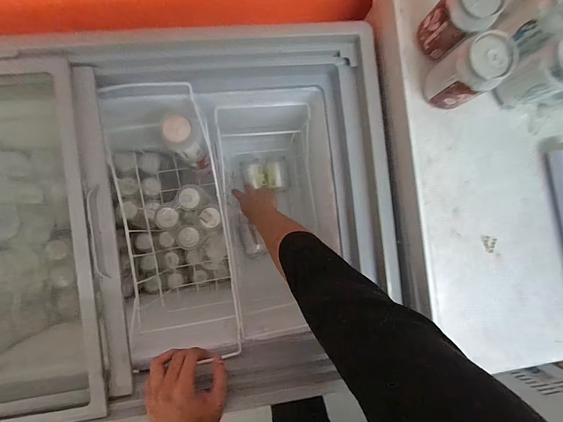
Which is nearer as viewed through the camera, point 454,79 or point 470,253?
point 454,79

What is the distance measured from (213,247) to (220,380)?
0.409 meters

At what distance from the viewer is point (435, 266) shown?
41.6 cm

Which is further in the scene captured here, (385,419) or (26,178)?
(26,178)

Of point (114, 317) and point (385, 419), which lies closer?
point (385, 419)

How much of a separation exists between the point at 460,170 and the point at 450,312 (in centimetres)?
20.6

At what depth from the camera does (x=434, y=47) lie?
1.286 feet

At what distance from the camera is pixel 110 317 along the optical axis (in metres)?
0.423

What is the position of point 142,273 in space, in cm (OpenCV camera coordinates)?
(-41.9, 19.0, 87.9)

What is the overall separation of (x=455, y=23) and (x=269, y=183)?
52.7 cm

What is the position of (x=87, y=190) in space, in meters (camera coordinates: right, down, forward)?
(-0.279, -0.029, 0.419)

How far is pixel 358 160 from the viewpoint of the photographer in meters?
0.462

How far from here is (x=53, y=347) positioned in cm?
64.2

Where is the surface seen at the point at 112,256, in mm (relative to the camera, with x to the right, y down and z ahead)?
(-249, 68, 430)

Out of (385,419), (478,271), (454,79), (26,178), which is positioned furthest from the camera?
(26,178)

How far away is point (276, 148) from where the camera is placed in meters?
0.820

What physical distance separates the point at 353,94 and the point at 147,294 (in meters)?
0.799

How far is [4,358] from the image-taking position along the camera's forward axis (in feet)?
1.922

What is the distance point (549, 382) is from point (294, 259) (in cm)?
136.9

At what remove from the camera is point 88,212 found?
41.3 cm

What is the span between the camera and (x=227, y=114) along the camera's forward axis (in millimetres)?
669

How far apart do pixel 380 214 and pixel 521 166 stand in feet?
0.691

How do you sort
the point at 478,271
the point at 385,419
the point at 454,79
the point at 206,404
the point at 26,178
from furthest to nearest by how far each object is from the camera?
the point at 26,178 → the point at 478,271 → the point at 206,404 → the point at 454,79 → the point at 385,419
